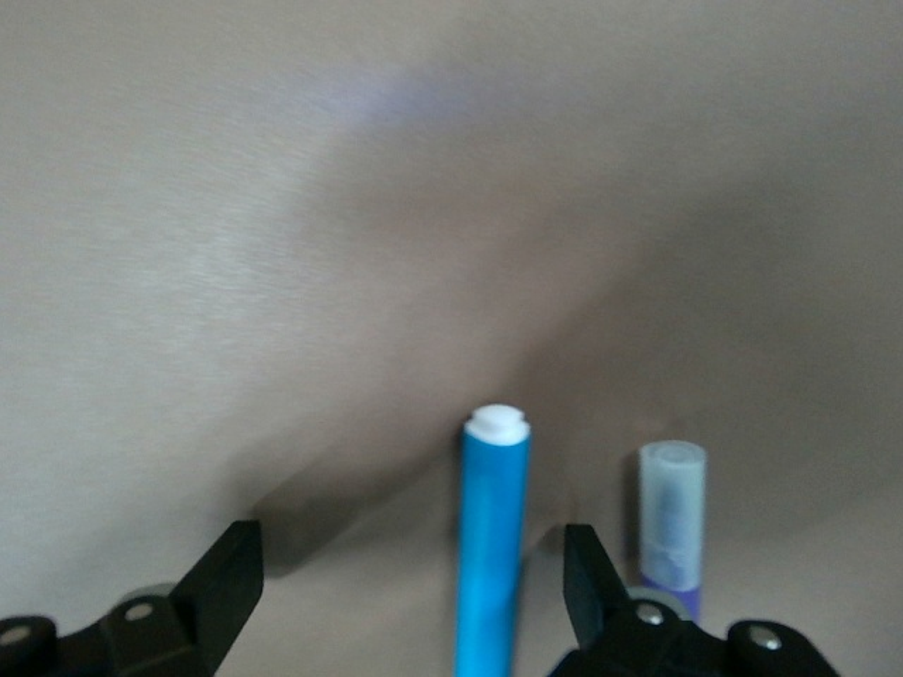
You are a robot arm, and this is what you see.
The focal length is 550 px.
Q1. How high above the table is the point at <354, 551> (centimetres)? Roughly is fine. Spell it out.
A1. Zero centimetres.

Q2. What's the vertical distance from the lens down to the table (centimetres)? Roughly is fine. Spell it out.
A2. Fourteen centimetres.

